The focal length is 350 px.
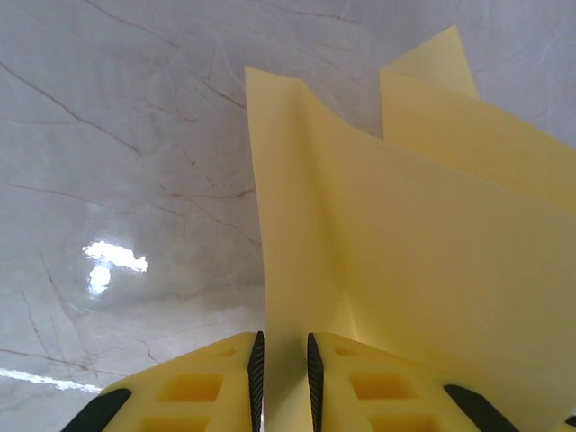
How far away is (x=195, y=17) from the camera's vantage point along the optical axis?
0.265 feet

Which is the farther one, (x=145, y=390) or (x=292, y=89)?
(x=292, y=89)

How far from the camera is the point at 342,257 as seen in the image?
0.345 ft

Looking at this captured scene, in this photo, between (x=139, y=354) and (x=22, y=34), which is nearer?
(x=22, y=34)

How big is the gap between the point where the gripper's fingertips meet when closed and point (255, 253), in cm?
2.8

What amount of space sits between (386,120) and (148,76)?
2.42 inches

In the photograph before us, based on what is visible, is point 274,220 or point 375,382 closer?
point 375,382

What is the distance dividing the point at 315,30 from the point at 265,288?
7.1 centimetres

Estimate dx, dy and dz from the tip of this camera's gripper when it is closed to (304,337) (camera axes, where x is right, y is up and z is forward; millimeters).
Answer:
(5, 1, 6)

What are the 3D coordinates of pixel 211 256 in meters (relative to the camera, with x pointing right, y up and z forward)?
(-0.020, -0.011, 0.100)

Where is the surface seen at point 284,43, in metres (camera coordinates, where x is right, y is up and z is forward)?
(0.000, 0.042, 0.086)

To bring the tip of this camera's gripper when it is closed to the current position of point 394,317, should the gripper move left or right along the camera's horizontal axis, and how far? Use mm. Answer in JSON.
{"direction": "right", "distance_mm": 31}

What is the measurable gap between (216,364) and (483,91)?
0.10m

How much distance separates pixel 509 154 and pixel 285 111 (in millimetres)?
67

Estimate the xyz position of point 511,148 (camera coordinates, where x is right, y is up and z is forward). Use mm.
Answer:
(67, 20, 102)

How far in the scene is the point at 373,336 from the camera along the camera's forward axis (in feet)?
0.35

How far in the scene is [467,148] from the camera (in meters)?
0.10

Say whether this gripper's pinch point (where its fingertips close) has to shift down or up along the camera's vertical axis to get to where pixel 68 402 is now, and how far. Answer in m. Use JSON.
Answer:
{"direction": "down", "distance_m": 0.022}

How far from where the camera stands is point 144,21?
0.08 m

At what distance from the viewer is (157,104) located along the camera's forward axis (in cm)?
8.5

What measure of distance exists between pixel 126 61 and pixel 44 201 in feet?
0.13

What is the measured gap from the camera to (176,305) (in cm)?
10.3

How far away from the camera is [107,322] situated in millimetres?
101

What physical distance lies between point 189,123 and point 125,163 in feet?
0.06

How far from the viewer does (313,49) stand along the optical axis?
8.7cm
